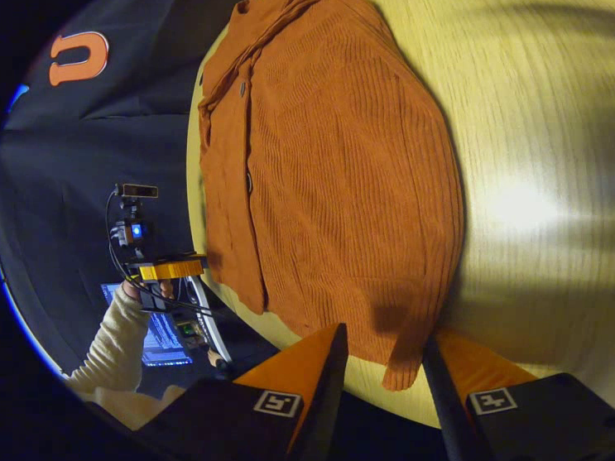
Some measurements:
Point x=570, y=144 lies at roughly 56 mm from the camera.
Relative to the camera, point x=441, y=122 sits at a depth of 97 mm.
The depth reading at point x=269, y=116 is 224 mm.
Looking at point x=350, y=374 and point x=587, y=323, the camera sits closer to point x=587, y=323.
